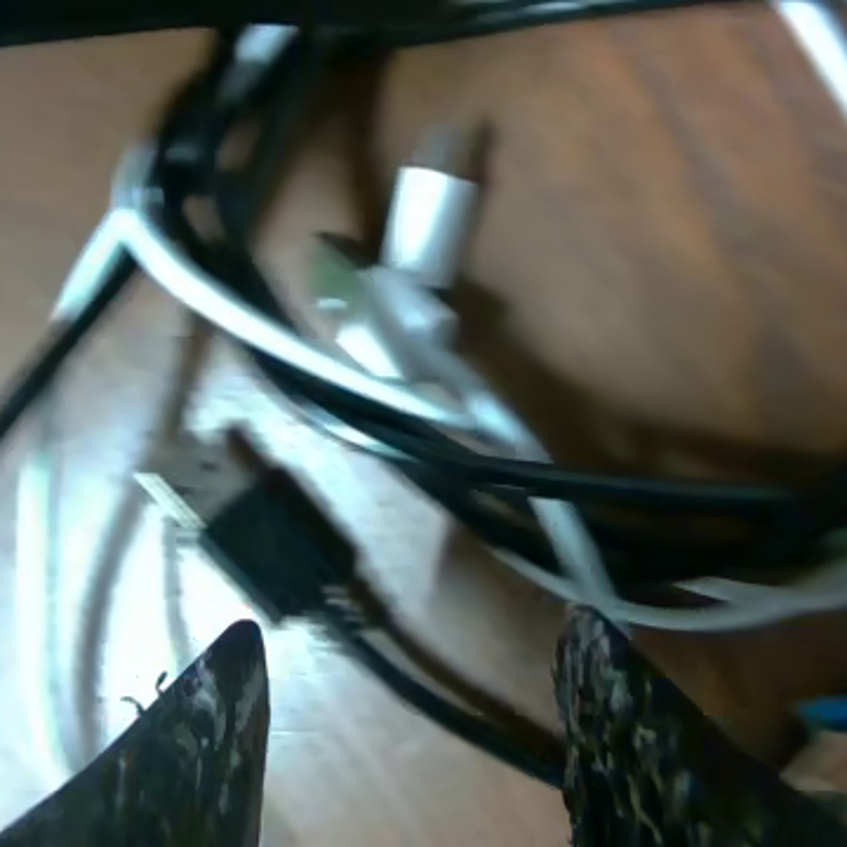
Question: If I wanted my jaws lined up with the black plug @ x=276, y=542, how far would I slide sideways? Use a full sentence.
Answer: The left/right gap between the gripper fingers and the black plug @ x=276, y=542 measures 0.7 inches to the left.

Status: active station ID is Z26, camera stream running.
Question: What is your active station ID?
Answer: My active station ID is Z26.

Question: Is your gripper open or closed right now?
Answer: My gripper is open, with a gap between its two jaws.

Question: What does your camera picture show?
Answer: It shows black and white cables with connectors tangled on a brown surface, seen beyond my gripper's two dark jaws.

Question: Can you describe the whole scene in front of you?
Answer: A tangle of black and white cables lies on a brown, wood-like surface, with a black USB-style plug and a white connector among them. Bright light reflects off the surface on the left, and the image is somewhat blurry. The two dark, mottled jaws of my gripper reach in from the bottom edge.

